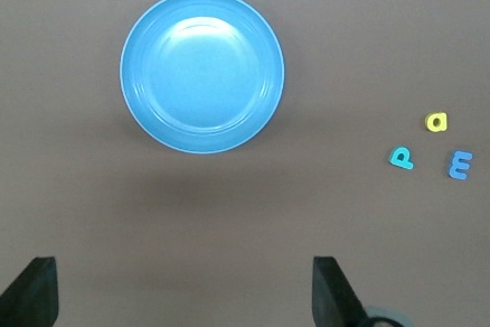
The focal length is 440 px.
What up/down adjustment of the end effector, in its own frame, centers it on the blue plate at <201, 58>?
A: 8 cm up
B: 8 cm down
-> A
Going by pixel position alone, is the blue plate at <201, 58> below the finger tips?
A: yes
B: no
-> B
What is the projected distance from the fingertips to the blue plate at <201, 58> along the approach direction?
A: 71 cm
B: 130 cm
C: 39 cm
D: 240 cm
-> C
